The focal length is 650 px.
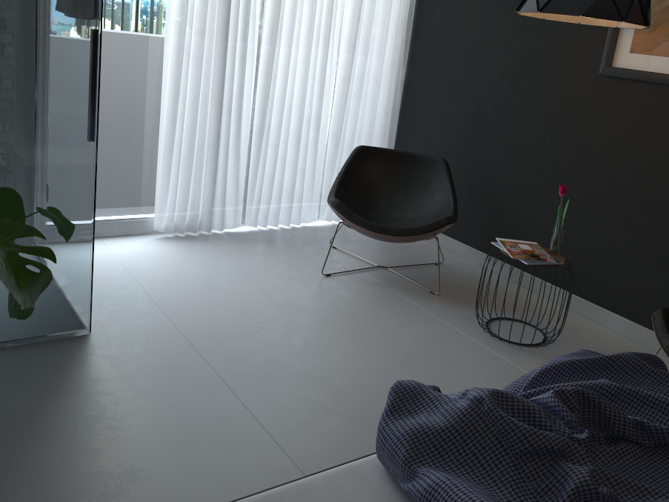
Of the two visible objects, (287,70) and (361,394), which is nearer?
(361,394)

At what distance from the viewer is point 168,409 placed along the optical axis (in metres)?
2.41

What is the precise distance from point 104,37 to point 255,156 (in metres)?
1.17

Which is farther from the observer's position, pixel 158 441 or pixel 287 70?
pixel 287 70

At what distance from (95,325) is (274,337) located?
2.59 feet

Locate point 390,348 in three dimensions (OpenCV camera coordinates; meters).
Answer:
(0.26, 0.45, 3.08)

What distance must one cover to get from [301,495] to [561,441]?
0.56 meters

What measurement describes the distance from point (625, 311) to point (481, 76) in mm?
1709

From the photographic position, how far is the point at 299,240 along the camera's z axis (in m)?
4.39

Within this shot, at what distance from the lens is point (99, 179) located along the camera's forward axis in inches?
154

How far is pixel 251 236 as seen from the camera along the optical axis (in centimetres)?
434

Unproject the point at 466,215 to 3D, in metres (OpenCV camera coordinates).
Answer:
(0.89, -0.24, 4.40)

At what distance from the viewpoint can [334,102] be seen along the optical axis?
14.9ft

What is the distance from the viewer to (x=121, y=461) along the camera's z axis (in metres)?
2.12

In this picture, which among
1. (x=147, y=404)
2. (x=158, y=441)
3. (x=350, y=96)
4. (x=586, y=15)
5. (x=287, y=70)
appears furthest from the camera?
(x=350, y=96)

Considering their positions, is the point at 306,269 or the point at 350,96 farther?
the point at 350,96

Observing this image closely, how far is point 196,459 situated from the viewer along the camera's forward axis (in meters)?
2.17

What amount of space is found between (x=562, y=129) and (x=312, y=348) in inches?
77.0

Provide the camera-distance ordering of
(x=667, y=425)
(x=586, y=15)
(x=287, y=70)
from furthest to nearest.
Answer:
(x=287, y=70), (x=586, y=15), (x=667, y=425)

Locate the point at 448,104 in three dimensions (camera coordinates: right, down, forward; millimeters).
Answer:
(786, -1010, 4436)

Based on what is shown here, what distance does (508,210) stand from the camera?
410 centimetres

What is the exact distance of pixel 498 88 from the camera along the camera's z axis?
13.3 ft

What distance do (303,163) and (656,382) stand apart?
3.14 m
